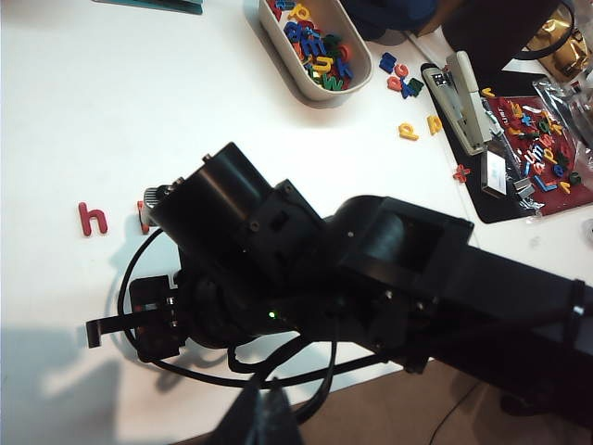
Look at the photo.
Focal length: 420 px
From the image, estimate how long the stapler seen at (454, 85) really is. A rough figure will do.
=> 15 cm.
